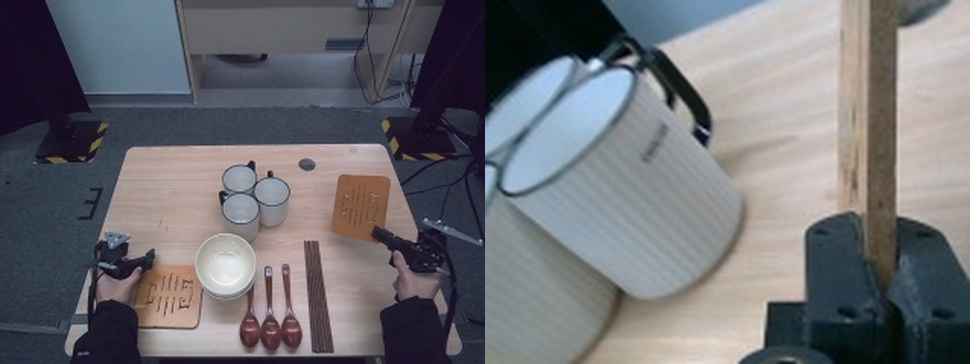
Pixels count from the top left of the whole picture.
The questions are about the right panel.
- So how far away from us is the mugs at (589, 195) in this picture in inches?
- roughly 11.6 in
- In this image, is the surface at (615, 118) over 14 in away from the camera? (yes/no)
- no
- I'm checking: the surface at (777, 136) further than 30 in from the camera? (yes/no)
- no
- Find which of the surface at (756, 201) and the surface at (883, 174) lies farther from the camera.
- the surface at (756, 201)
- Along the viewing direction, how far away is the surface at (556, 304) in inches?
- roughly 13.3 in
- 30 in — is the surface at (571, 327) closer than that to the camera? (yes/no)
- yes
